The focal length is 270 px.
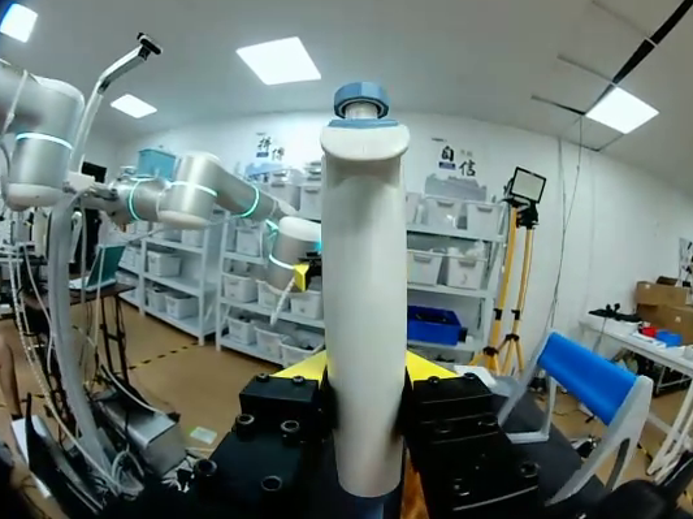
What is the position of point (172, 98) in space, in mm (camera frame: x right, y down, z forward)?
(-2179, -1923, 2414)

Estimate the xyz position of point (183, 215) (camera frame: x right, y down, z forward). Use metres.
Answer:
(-0.365, -0.095, 0.530)

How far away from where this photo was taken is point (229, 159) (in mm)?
2982

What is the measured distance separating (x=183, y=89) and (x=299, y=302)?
105.50 inches

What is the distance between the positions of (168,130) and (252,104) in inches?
73.87

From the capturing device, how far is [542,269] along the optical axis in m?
2.155

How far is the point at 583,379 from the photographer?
254mm

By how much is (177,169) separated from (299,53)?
6.039 ft

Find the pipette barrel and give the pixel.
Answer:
(363, 286)

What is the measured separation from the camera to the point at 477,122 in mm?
2315

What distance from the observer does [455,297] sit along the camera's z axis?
2.356m

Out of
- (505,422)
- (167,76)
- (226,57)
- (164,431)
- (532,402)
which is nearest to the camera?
(505,422)

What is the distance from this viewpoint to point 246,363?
2247 mm

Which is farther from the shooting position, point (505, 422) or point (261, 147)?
point (261, 147)

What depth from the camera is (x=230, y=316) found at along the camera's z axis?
2.612m

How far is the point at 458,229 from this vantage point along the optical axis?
1.948 m

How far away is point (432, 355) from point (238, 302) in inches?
70.32

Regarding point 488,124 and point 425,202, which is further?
point 488,124
